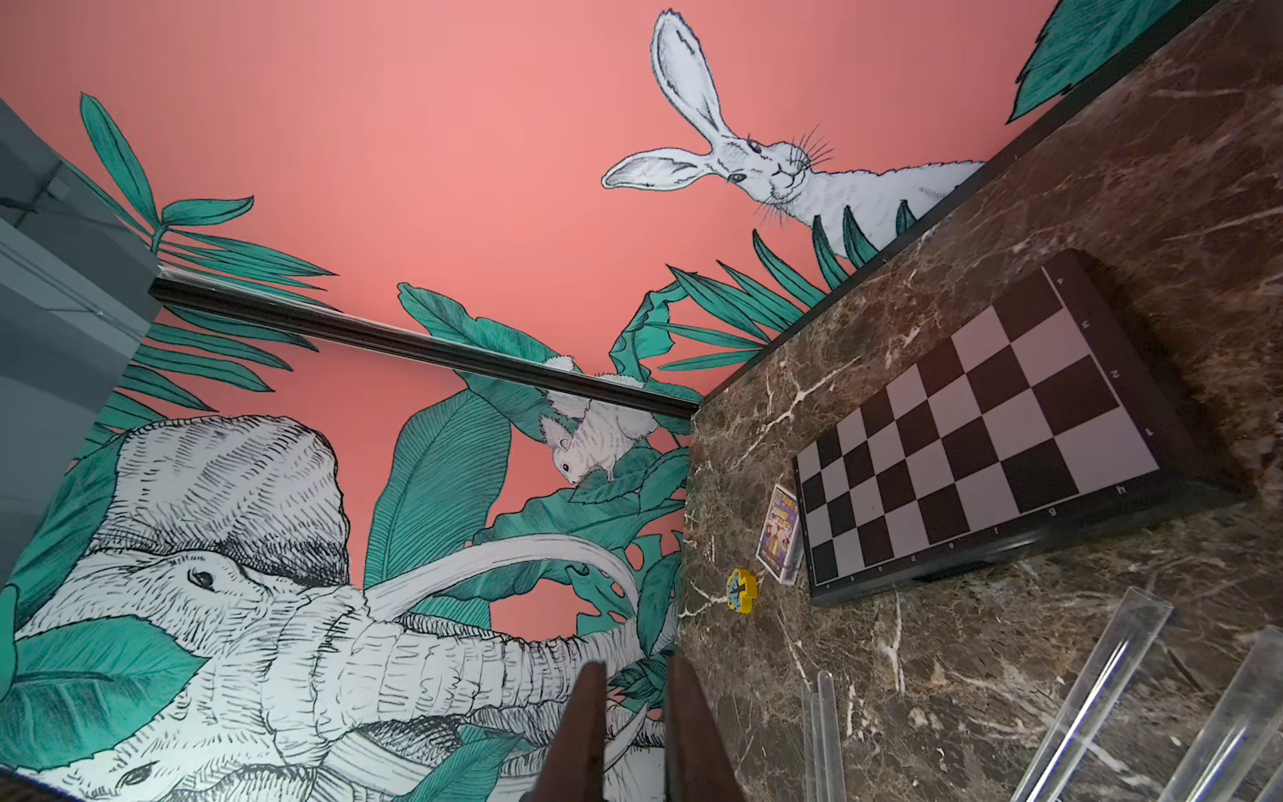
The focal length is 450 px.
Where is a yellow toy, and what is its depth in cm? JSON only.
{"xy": [742, 586], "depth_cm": 57.1}
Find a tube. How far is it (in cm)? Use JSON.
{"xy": [1143, 613], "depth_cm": 22.3}
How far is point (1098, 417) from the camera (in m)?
0.234
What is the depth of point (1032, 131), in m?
0.342
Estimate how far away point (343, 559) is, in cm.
70.8
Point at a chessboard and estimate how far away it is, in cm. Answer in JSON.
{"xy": [1026, 436], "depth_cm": 26.6}
